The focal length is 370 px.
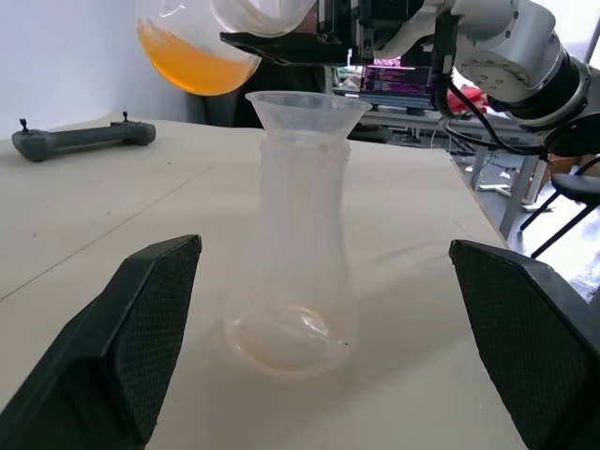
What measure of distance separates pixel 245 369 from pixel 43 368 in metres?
0.162

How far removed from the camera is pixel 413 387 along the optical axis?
0.203 m

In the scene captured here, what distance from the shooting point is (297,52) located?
234 mm

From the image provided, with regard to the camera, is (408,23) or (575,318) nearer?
(575,318)

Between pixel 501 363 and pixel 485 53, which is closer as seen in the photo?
pixel 501 363

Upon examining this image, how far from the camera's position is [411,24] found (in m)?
0.236

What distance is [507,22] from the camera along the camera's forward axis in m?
0.252

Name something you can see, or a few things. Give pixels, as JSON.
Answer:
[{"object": "orange liquid", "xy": [192, 69]}, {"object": "bottle", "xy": [295, 253]}]

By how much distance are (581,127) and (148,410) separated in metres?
0.378

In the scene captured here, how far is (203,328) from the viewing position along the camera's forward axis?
23.3 cm

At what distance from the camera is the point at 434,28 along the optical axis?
0.242m

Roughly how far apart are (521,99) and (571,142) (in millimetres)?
66

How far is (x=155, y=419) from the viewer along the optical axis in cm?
7.0

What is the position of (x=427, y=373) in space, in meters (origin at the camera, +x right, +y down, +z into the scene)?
(0.074, 0.085, 0.213)

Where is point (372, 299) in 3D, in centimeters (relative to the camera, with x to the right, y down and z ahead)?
(5.4, 5.4, 27.5)

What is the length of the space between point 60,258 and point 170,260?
0.276m

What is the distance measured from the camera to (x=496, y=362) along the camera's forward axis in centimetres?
7.8

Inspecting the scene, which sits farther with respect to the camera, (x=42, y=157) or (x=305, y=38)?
(x=42, y=157)
